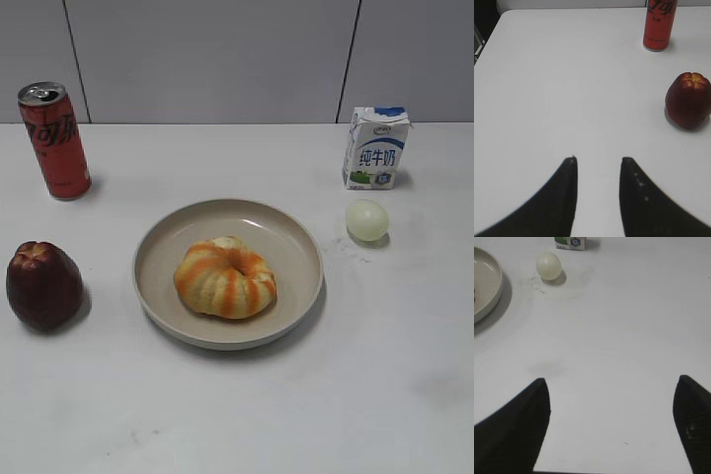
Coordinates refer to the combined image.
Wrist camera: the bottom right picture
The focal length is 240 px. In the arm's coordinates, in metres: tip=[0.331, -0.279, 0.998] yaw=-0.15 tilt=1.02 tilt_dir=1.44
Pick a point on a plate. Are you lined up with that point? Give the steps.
Plate: pixel (486, 286)
Spot straight below the gripper: (616, 465)
Offset right in the image ≈ -0.219 m
Offset up in the image ≈ 0.282 m
Image right, in the arm's axes = (cos(yaw), sin(yaw)) = (cos(-0.15), sin(-0.15)) = (0.989, -0.149)
Image up, in the arm's axes = (-sin(yaw), cos(yaw)) = (0.149, 0.989)
Move = offset right · image right + offset up · image up = -0.219 · (0.989, -0.149) + 0.282 · (0.149, 0.989) = (-0.175, 0.312) m
Goal = tip + move = (0.331, -0.279) + (-0.175, 0.312) = (0.156, 0.033) m
Distance to move = √((-0.175)² + 0.312²) = 0.358 m
Lined up (within 0.02 m)? 0.358 ≥ 0.02, so no
